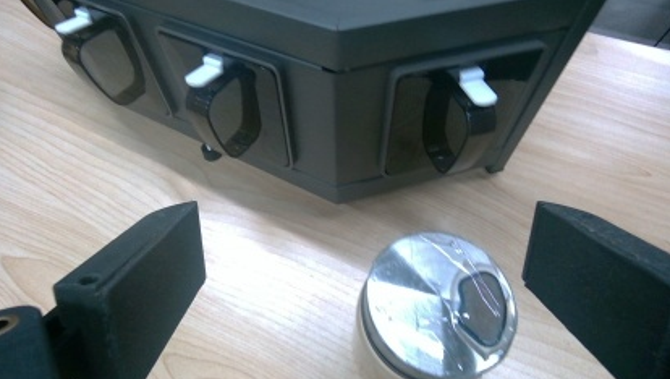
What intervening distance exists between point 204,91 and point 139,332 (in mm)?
137

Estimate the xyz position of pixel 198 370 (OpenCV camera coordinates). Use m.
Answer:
(-0.081, 0.106, 0.205)

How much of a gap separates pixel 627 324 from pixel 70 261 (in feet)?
1.003

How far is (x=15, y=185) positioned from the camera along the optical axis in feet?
0.937

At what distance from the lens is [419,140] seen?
0.693 feet

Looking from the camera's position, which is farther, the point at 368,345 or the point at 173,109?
the point at 173,109

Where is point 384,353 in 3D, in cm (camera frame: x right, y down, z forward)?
(1.7, 5.7, 12.1)

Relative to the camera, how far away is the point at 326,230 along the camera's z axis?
0.254 m

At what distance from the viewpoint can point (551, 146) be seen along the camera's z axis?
0.948 ft

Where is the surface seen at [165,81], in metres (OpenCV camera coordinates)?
(-0.111, -0.071, 0.230)

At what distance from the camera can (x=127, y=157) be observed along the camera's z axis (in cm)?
29.9

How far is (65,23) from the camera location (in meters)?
0.204

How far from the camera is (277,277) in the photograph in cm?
23.5

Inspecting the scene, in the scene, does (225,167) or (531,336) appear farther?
(225,167)

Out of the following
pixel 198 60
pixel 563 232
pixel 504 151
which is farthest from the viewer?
pixel 504 151

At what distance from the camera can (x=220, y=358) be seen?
0.209 metres

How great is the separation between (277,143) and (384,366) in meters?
0.135

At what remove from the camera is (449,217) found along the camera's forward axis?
256mm

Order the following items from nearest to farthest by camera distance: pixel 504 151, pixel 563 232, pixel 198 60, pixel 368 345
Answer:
pixel 563 232, pixel 368 345, pixel 198 60, pixel 504 151

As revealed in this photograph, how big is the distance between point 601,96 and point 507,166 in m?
0.130

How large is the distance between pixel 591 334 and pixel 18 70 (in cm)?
50.4

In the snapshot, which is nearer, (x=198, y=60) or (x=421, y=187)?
(x=198, y=60)

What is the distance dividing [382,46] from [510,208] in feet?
0.560
